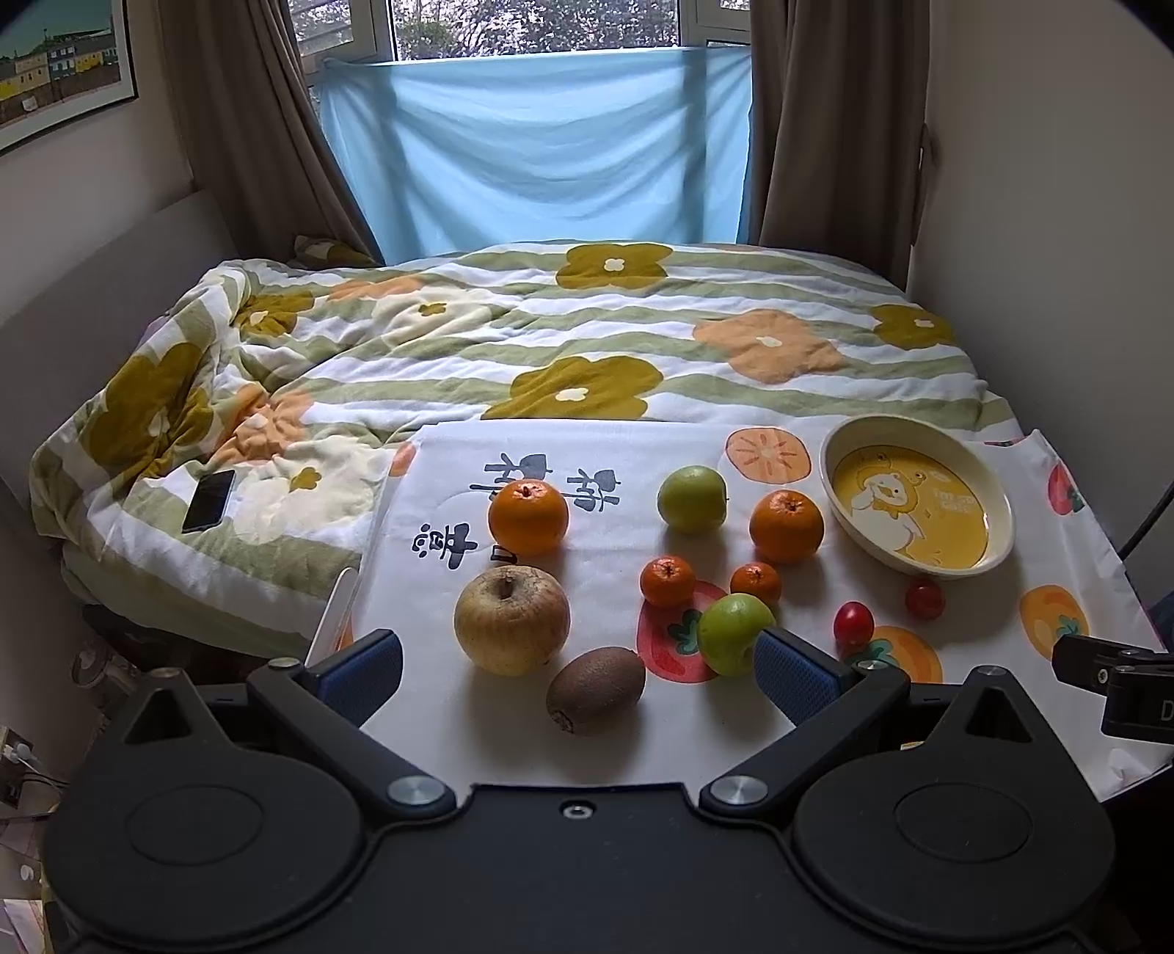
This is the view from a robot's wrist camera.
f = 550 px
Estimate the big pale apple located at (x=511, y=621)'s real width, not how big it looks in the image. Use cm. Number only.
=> 7.1
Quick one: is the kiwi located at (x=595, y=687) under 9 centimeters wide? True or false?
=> True.
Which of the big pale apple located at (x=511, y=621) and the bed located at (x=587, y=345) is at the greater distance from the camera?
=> bed
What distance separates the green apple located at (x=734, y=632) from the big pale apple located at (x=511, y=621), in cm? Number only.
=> 13.3
